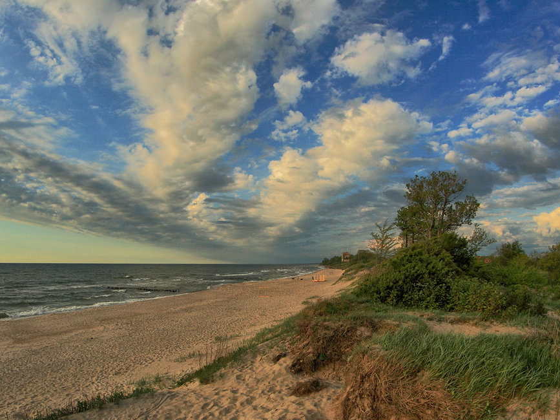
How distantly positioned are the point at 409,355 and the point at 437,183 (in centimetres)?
2473

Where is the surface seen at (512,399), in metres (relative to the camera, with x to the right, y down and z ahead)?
(3.07, 2.54, 4.77)

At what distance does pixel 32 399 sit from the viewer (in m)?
8.83

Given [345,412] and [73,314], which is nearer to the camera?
[345,412]

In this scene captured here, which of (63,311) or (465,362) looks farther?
(63,311)

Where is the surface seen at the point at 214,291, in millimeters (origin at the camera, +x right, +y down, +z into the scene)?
(-8692, 10664, 41516)

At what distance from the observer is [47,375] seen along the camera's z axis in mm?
10900

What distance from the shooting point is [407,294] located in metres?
12.8

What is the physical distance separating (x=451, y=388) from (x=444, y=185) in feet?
82.7

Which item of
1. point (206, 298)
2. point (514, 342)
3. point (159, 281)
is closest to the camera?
point (514, 342)

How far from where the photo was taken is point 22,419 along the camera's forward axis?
6.54 metres

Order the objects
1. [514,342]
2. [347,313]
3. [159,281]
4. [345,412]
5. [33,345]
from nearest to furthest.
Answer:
[345,412] < [514,342] < [347,313] < [33,345] < [159,281]

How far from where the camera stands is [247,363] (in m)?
8.25

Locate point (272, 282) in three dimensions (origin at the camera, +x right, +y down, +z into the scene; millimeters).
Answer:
(-1671, 12825, 57265)

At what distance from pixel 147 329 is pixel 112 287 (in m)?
35.4

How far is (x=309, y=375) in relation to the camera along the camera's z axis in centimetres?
712

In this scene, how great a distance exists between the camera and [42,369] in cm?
1151

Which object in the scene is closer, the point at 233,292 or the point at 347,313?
the point at 347,313

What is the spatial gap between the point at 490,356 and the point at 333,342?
296 cm

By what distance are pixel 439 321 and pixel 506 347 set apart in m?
3.78

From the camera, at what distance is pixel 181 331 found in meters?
17.5

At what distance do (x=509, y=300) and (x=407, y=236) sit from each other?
90.4 feet

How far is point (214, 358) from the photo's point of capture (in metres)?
9.55
